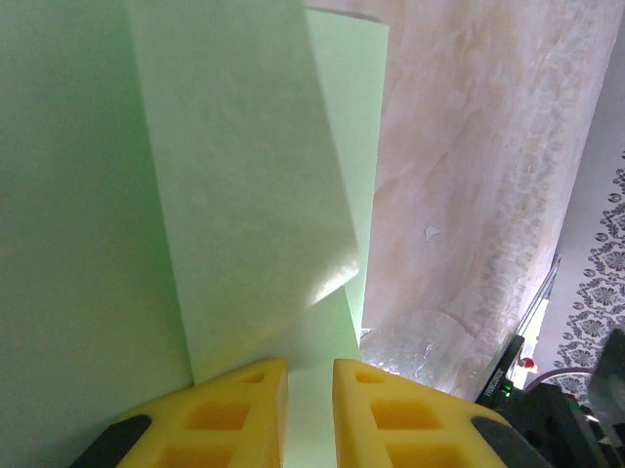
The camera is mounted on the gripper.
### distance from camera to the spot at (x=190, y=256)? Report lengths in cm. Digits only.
6.6

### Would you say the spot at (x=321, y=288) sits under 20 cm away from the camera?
yes

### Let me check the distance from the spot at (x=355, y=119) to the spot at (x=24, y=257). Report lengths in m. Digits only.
0.073

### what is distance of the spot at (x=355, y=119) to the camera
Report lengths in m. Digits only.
0.094

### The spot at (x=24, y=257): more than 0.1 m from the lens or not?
no

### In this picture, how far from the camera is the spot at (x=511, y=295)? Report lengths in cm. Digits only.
34.1

